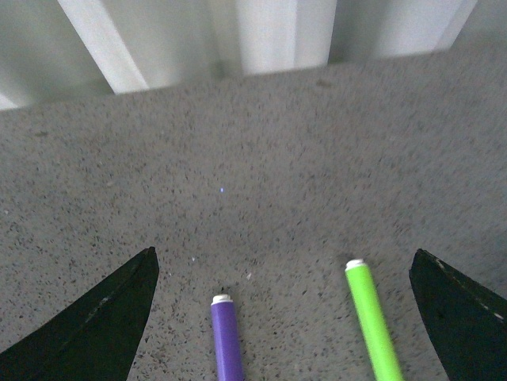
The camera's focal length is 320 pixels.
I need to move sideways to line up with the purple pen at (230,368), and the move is one inch left.
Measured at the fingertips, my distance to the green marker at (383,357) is five inches.
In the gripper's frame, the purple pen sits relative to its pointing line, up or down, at five inches down.
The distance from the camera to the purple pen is eight inches.
